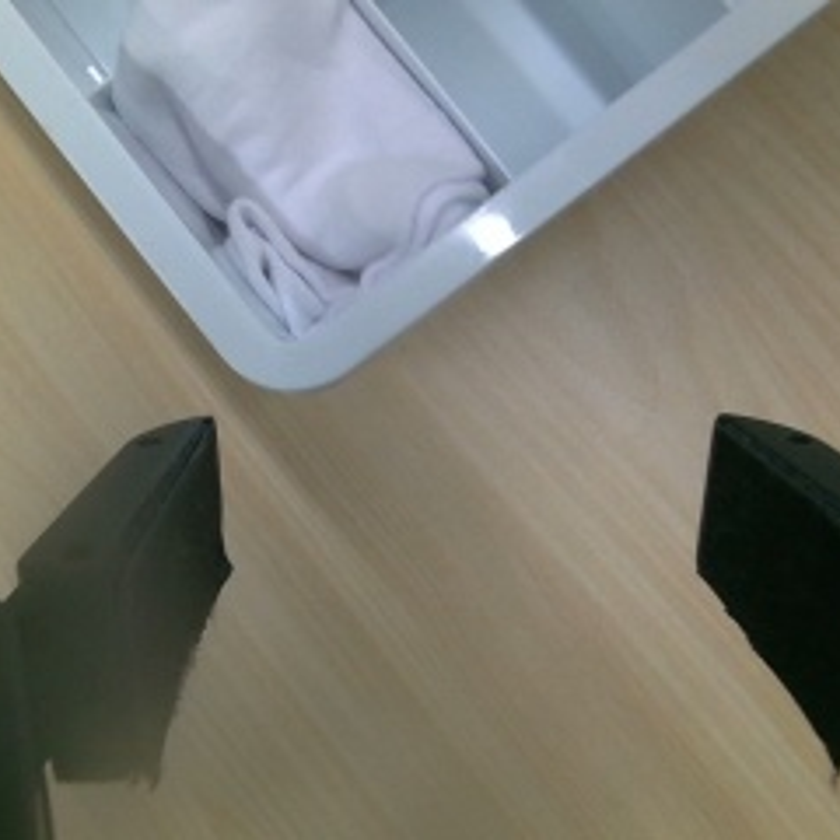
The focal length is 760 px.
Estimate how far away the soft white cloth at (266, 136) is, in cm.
16.6
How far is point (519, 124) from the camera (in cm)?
21.1
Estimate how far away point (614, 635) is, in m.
0.214
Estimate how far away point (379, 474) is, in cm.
21.5
